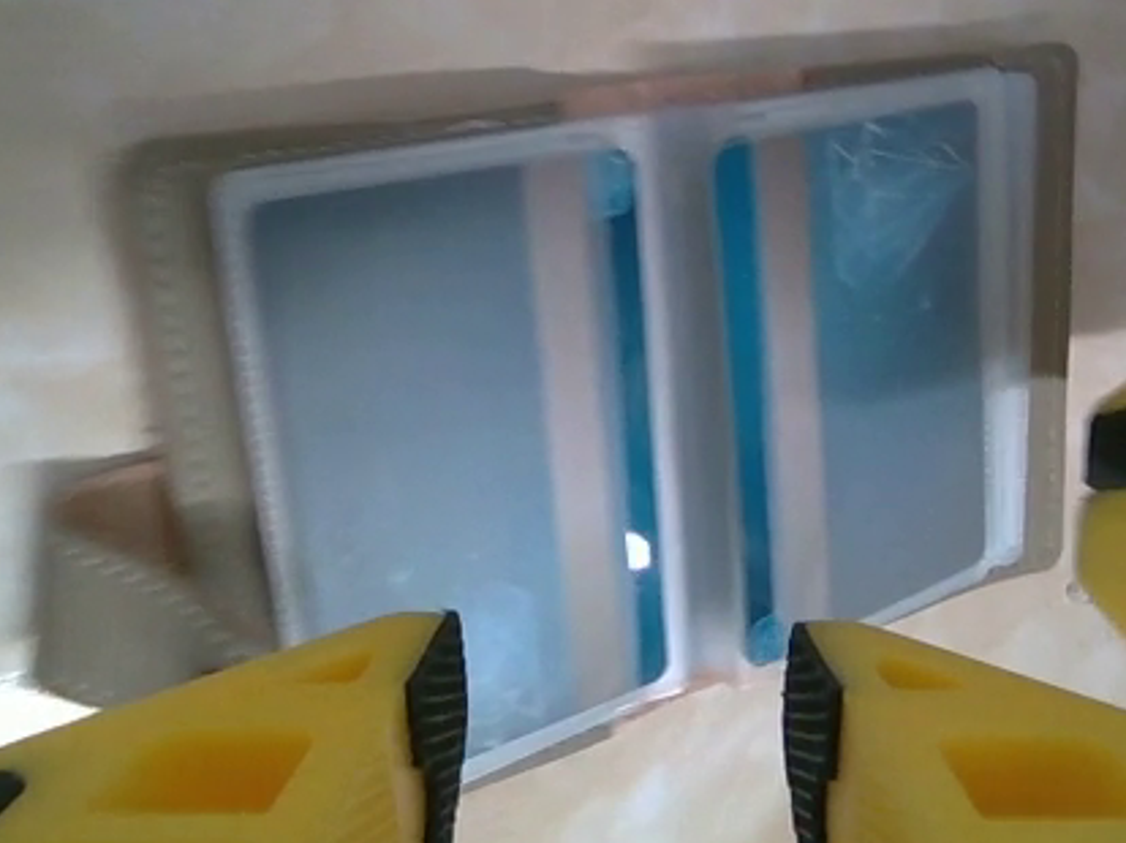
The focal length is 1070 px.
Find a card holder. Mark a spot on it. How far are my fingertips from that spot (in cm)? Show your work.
Where the fingertips would meet: at (627, 668), depth: about 9.4 cm
Card holder: at (626, 371), depth: about 15.8 cm
Forward = object depth - fingertip depth = 15.8 - 9.4 = 6.4 cm
Right of the fingertips: about 0.0 cm
Down from the fingertips: about -2.1 cm
Total distance = sqrt(forward^2 + right^2 + down^2) = sqrt(6.4^2 + 0.0^2 + (-2.1)^2) = 6.7 cm
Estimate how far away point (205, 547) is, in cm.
14.2
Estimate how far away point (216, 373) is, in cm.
13.9
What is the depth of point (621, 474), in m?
0.161
